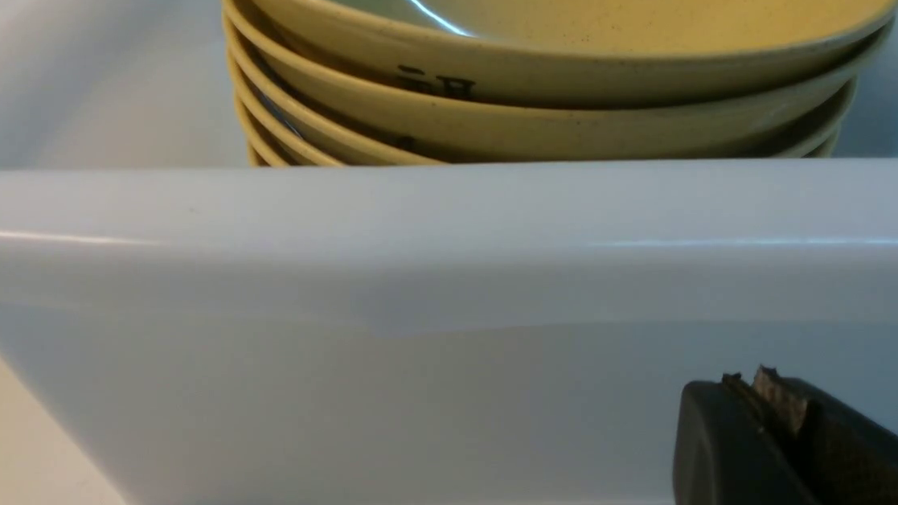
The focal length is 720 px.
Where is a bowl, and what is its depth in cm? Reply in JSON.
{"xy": [552, 30], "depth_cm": 32.7}
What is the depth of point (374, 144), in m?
0.192
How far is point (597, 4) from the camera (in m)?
0.325
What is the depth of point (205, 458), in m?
0.218
